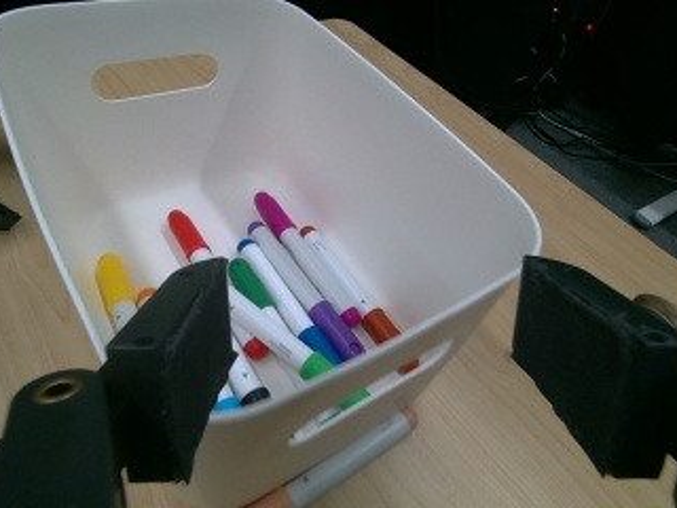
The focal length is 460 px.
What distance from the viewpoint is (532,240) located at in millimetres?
193

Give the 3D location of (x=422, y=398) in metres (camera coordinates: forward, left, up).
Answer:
(0.293, -0.053, -0.093)

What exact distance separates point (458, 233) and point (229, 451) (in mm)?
160

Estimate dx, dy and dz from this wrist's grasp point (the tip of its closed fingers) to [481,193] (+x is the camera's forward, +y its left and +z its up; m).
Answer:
(0.110, -0.061, 0.038)

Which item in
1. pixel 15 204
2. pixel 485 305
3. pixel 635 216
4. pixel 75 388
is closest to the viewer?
pixel 75 388

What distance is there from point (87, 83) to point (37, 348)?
162mm

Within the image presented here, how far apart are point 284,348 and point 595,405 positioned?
0.214 meters

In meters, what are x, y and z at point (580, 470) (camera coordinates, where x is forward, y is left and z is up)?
(0.281, -0.149, -0.133)

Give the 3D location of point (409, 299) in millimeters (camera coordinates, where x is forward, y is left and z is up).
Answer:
(299, -46, -30)

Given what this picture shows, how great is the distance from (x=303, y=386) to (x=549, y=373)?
0.217 feet

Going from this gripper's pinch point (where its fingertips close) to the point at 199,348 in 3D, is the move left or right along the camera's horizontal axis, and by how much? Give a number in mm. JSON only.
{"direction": "left", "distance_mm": 31}

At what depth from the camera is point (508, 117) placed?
1.754 meters

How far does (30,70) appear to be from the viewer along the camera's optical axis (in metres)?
0.249

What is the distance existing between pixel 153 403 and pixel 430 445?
243mm

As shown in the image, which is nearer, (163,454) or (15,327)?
(163,454)

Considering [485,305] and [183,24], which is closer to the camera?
[485,305]

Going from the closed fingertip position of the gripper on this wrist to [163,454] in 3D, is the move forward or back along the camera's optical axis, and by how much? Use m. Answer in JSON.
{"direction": "back", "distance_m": 0.044}

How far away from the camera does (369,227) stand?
0.314 metres

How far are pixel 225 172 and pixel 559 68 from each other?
1866 millimetres

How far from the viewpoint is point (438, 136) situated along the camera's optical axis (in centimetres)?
23.4

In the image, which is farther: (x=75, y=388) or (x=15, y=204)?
(x=15, y=204)

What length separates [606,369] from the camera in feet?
0.232

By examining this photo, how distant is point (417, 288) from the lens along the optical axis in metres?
0.290

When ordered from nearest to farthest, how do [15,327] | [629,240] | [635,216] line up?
[15,327]
[629,240]
[635,216]

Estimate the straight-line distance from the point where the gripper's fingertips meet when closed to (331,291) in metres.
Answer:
0.196

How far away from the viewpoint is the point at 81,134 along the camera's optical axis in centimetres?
29.2

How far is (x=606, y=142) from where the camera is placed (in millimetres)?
1840
